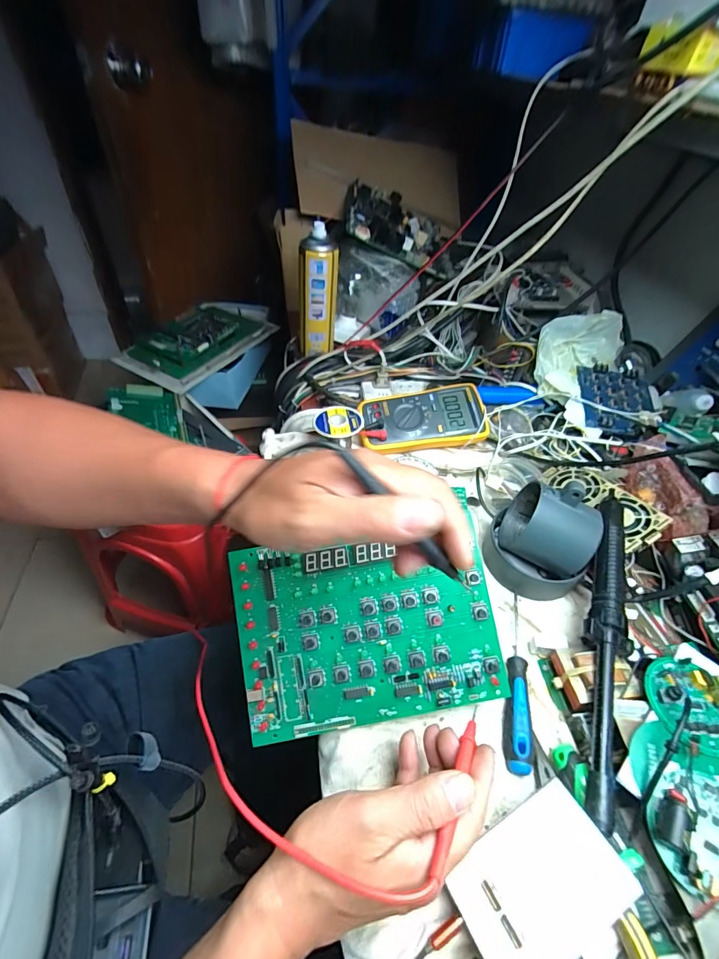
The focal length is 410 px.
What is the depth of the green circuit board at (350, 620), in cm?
35.1
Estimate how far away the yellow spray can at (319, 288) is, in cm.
70.1
